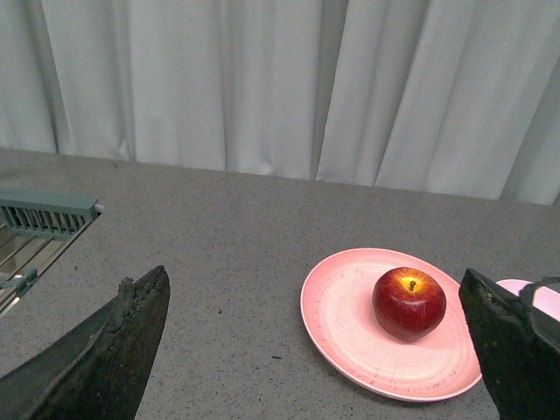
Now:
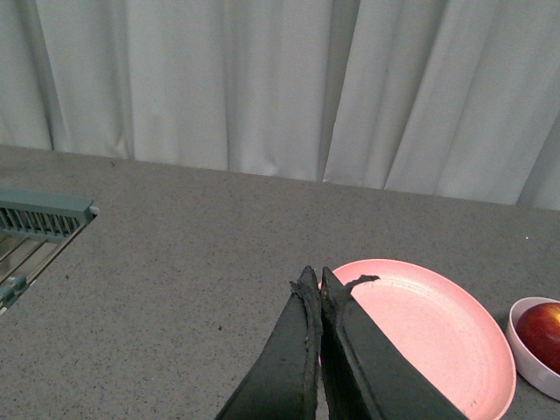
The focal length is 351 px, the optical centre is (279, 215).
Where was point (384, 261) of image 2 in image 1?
[372, 249]
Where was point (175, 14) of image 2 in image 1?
[174, 23]
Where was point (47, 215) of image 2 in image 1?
[54, 214]
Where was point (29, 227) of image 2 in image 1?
[36, 226]
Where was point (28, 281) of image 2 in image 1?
[39, 273]
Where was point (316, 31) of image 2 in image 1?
[307, 38]
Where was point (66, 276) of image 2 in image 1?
[75, 268]
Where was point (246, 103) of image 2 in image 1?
[242, 106]
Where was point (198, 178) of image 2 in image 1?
[197, 178]
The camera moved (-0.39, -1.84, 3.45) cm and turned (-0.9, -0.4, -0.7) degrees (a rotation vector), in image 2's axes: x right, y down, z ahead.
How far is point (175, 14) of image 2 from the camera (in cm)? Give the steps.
Same point in image 1: (174, 23)
Lens distortion: small
With the camera's turn undone = (174, 23) rotated by (0.9, 0.4, 0.7) degrees = (178, 15)
Disparity in x = 178 - 175 = 3 px, too small to triangulate
Estimated depth ≈ 58.4 cm
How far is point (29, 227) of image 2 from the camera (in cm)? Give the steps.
Same point in image 1: (36, 226)
Lens distortion: small
With the camera's turn undone = (36, 226) rotated by (0.9, 0.4, 0.7) degrees = (40, 218)
Disparity in x = 40 - 29 = 11 px
Pixels from centre = 40 - 279 = -239 px
Depth = (focal length × move right - pixels from centre × move ahead) / disparity = (351 × (-0.39) - (-239) × 3.45) / 11 = (-136.89 - (-824.55)) / 11 = 687.66 / 11 = 62.5 cm
